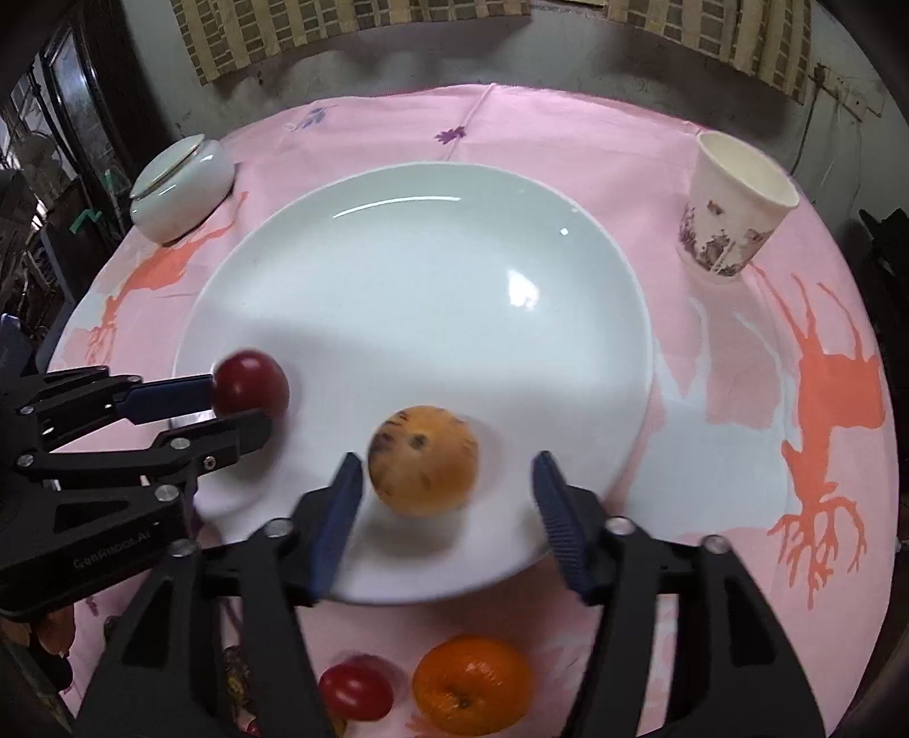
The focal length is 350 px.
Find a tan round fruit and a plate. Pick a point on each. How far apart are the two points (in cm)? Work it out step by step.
Tan round fruit: pixel (421, 457), depth ≈ 11.3 cm
Plate: pixel (462, 288), depth ≈ 19.2 cm
Offset in the image plane ≈ 7.7 cm
Depth offset = 19.2 − 11.3 = 7.9 cm
Straight-line distance = √(offset in the image plane² + depth offset²) = √(7.7² + 7.9²) = 11.0 cm
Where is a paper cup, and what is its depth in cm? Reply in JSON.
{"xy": [727, 206], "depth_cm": 12.9}
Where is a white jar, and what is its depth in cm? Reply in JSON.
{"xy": [187, 180], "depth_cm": 24.2}
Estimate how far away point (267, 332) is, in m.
0.195
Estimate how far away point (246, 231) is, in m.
0.248
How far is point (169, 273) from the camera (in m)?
0.249
